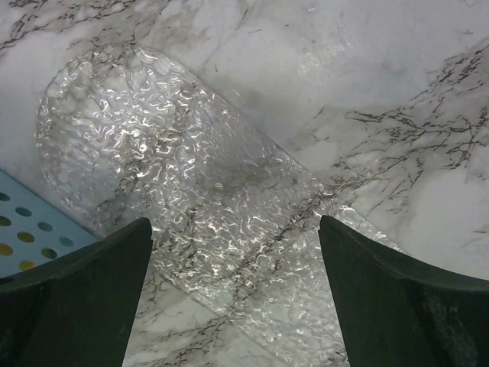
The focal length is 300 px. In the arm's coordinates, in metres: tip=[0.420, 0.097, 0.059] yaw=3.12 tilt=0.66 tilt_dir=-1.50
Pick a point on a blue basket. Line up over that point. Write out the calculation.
Blue basket: at (38, 235)
Spot straight below the gripper: (242, 202)
Error right in the image ~ -0.112 m
Error up in the image ~ -0.009 m
Image right, in the arm's axes = (cos(yaw), sin(yaw)) = (cos(3.12), sin(3.12)) = (-1.000, 0.022)
Image up, in the arm's axes = (-sin(yaw), cos(yaw)) = (-0.022, -1.000)
Move = error right * image right + error up * image up = -0.112 * (-1.000, 0.022) + (-0.009) * (-0.022, -1.000) = (0.112, 0.007) m
New position = tip + move = (0.420, 0.097) + (0.112, 0.007) = (0.532, 0.104) m
Length of the move = sqrt(0.112**2 + 0.007**2) = 0.112 m
Lined up already (within 0.02 m)? 0.112 >= 0.02, so no
